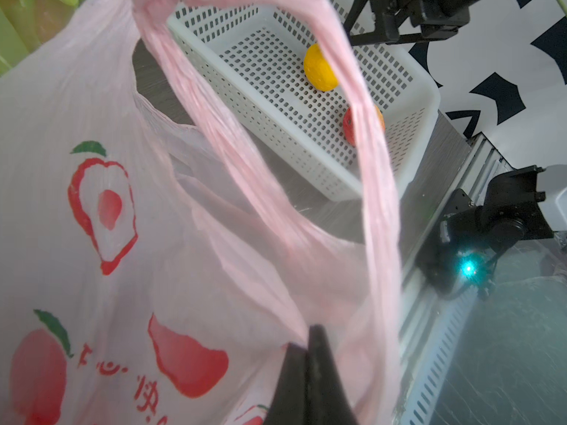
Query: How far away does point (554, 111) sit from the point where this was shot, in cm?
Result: It's roughly 44.7 cm from the lens.
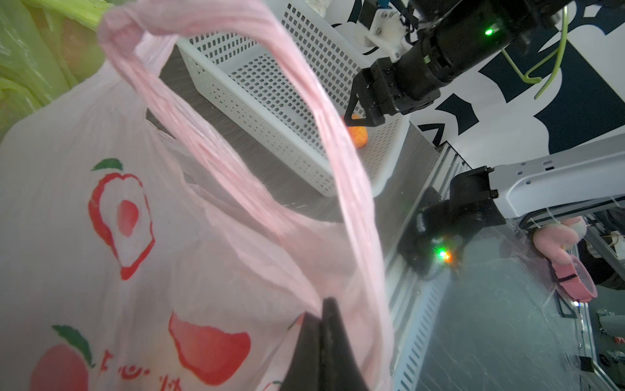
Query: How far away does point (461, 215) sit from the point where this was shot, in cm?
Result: It's roughly 35.2 cm from the lens.
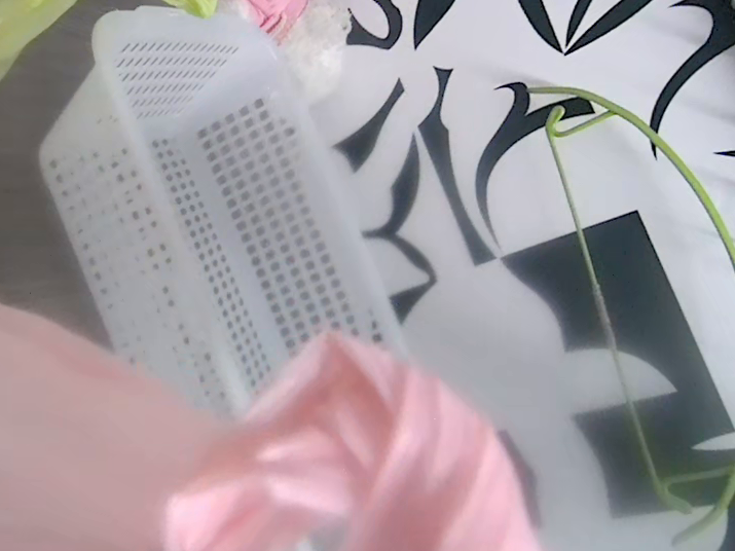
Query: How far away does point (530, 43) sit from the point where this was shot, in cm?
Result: It's roughly 80.8 cm from the lens.
